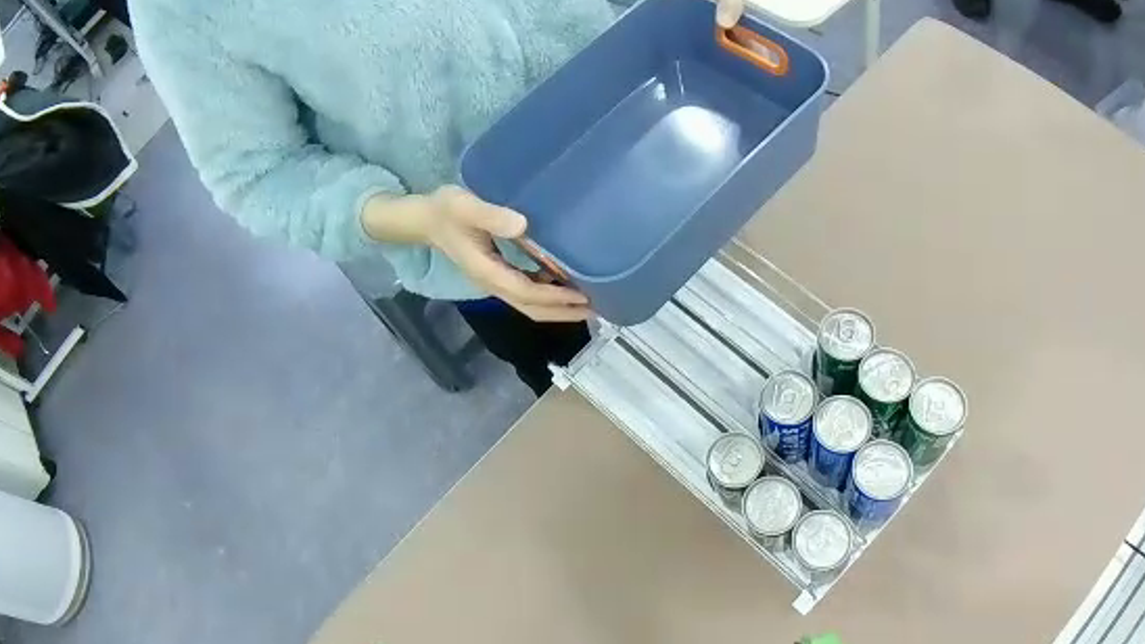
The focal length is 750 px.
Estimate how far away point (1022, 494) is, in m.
0.69
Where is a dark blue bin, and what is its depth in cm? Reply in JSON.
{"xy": [636, 159], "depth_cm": 64.2}
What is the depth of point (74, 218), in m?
2.03
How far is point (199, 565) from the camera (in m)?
1.90
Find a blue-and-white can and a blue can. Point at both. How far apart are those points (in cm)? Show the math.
Blue-and-white can: pixel (880, 469), depth ≈ 59.7 cm
Blue can: pixel (788, 396), depth ≈ 63.8 cm
Difference in the image plane ≈ 9.4 cm
Depth difference = 63.8 - 59.7 = 4.1 cm
Total distance = sqrt(difference in the image plane^2 + depth difference^2) = sqrt(9.4^2 + 4.1^2) = 10.3 cm
